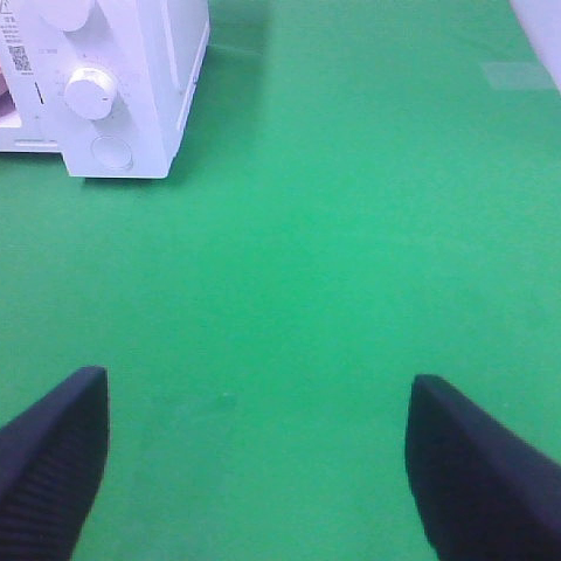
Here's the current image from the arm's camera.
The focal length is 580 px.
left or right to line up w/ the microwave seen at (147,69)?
left
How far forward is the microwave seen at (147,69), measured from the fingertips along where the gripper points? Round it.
37 cm
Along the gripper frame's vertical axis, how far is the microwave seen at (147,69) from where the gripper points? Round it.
up by 5 cm
